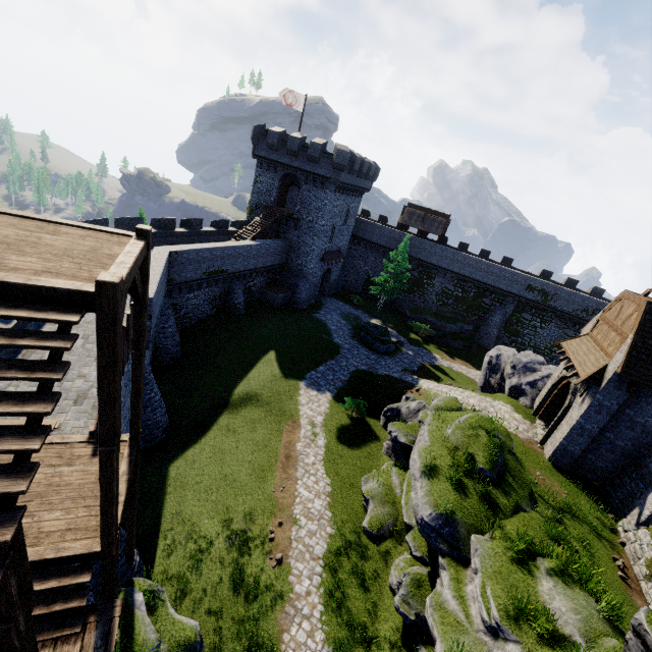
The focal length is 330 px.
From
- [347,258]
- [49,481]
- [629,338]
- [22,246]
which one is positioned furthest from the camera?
[347,258]

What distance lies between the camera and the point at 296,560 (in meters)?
13.5

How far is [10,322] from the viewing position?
38.3ft

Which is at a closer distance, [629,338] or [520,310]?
[629,338]

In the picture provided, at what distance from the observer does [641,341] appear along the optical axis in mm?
14906

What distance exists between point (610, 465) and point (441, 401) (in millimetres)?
8390

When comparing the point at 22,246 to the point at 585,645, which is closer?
the point at 22,246

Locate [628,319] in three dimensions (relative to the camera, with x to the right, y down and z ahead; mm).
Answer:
(15057, -330, 16250)

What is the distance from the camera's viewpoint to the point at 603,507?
49.8ft

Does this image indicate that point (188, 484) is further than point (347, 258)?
No

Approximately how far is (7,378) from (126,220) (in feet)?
80.8

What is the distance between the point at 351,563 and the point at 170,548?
7848 mm

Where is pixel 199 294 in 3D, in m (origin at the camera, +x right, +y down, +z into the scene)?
(-10.95, -2.68, 28.14)

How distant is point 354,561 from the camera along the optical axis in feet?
45.0

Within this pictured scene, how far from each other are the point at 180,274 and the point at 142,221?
507cm

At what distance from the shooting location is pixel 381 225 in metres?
45.8

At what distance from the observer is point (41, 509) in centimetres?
711

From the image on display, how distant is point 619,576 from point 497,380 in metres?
14.3

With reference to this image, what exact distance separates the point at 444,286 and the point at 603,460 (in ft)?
102

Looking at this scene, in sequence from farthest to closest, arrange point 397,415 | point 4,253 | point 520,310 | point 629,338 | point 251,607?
point 520,310 → point 397,415 → point 629,338 → point 251,607 → point 4,253

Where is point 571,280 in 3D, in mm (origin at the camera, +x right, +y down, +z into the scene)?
(31260, -5784, 41594)

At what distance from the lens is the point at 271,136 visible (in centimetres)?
3381

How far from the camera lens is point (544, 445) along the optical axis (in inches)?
730
